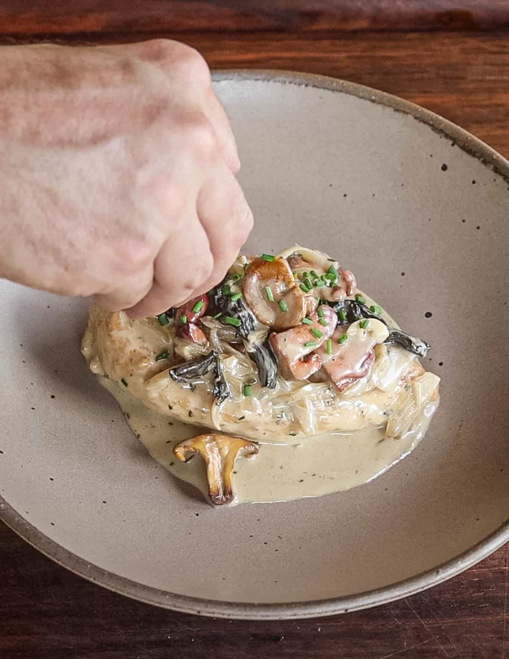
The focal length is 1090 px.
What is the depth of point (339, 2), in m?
0.626
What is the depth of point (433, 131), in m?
0.532
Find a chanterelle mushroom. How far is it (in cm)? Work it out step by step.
Pixel: (217, 461)
Edge pixels: (201, 435), (234, 498)
Apparent size = sqrt((234 - 201)^2 + (498 - 435)^2) = 71 px
Physical size ≈ 3.1 cm
Distance = focal length * physical size / apparent size = 1090 * 3.1 / 71 = 47.6 cm
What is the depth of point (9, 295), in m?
0.509
